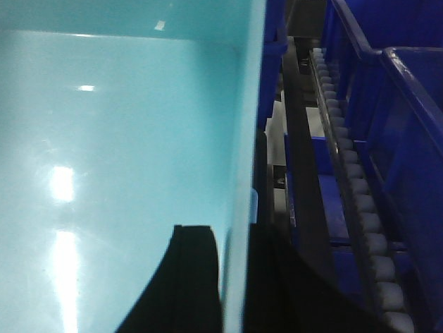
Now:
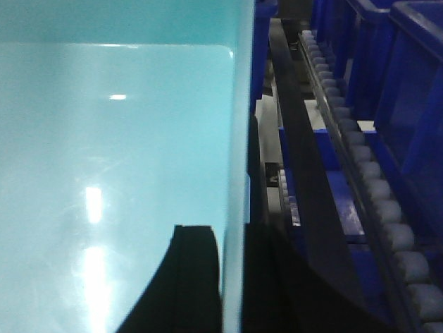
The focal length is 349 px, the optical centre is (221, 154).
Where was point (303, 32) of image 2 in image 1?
[314, 49]
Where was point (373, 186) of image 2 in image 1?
[360, 200]
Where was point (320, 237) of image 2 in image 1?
[309, 240]
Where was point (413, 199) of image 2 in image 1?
[390, 213]
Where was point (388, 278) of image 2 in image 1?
[363, 276]
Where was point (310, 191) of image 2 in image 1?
[304, 202]
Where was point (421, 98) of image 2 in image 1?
[400, 131]
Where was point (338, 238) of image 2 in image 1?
[323, 242]
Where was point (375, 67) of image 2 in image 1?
[369, 97]
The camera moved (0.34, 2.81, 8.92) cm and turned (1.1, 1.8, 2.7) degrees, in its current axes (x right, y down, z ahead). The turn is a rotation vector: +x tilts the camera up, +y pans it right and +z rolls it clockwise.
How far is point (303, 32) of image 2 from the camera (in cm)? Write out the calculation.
In image 1: (314, 49)
Lens distortion: small
Corrected for the turn = (314, 49) rotated by (-1.1, -1.8, -2.7) degrees = (297, 53)
Parallax in y = 53 - 32 = 21 px
Pixels from centre = 53 - 154 = -101 px
Depth = (focal length × move down - pixels from centre × move ahead) / parallax = (349 × 2.81 - (-101) × 8.92) / 21 = (980.69 - (-900.92)) / 21 = 1881.61 / 21 = 89.6 cm
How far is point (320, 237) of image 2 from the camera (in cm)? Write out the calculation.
In image 1: (309, 240)
Lens distortion: small
Corrected for the turn = (309, 240) rotated by (-1.1, -1.8, -2.7) degrees = (302, 242)
Parallax in x = 302 - 320 = -18 px
Pixels from centre = 302 - 221 = 81 px
Depth = (focal length × move right - pixels from centre × move ahead) / parallax = (349 × 0.34 - 81 × 8.92) / (-18) = (118.66 - 722.52) / (-18) = -603.86 / (-18) = 33.5 cm
